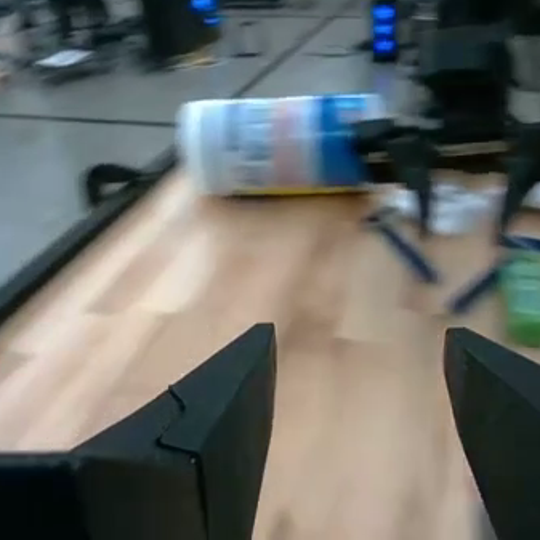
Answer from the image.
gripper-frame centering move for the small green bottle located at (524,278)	Right by 16cm, down by 10cm
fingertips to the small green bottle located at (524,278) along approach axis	29cm
